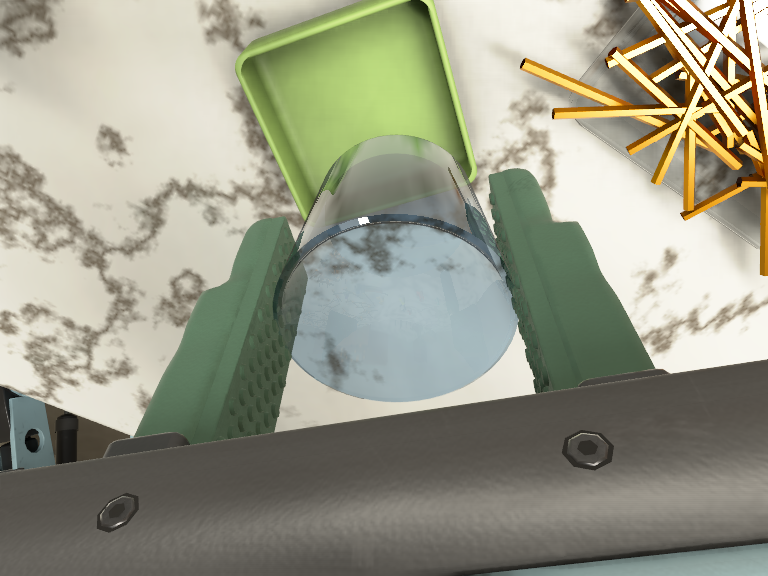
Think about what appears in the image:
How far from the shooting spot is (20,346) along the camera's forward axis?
39.0 centimetres

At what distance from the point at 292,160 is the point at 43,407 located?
2.520 ft

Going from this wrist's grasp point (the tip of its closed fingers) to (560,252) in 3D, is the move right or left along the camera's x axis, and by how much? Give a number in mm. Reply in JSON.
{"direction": "right", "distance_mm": 30}

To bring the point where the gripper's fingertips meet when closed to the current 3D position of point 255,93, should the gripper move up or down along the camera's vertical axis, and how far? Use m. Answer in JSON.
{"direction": "up", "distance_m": 0.073}

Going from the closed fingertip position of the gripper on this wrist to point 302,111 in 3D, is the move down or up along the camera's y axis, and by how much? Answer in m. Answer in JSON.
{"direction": "up", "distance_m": 0.072}

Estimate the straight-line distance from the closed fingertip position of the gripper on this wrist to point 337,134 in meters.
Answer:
0.162

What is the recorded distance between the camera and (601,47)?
276 millimetres

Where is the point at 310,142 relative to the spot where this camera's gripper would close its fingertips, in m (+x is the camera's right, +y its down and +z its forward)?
(-0.040, -0.059, 0.150)

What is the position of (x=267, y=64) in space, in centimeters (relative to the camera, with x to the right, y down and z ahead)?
(-5.5, -10.6, 28.1)

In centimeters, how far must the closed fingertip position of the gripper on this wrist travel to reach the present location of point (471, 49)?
16.3

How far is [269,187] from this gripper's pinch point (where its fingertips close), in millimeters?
185

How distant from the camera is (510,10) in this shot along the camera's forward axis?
0.879 ft

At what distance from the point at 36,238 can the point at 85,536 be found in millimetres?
330

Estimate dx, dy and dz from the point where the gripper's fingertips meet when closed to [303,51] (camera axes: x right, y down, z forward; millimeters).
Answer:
(-40, -95, 125)

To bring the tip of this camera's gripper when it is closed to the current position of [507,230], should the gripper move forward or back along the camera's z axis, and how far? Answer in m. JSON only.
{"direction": "back", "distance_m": 0.032}

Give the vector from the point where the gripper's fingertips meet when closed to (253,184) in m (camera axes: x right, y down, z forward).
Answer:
(-0.073, -0.041, 0.168)

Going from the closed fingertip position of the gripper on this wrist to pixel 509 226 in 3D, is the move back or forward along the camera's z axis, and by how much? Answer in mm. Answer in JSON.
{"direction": "back", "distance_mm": 31}

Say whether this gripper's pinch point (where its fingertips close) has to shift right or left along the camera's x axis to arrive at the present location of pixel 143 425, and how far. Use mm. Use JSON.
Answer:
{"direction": "left", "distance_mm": 41}

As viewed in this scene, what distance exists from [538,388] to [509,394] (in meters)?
0.315

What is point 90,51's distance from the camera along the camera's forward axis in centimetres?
28.2
